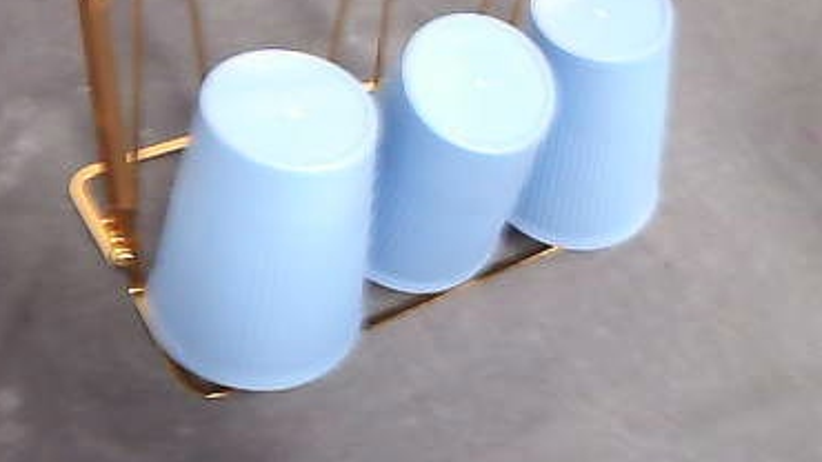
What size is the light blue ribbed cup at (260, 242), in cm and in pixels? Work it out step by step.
Physical size ~ 12.6 cm
Edge pixels: (246, 386), (279, 53)
Size in pixels = sqrt((279 - 246)**2 + (386 - 53)**2) = 335 px
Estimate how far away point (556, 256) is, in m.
0.514
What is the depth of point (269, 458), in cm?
41.8
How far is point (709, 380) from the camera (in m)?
0.496
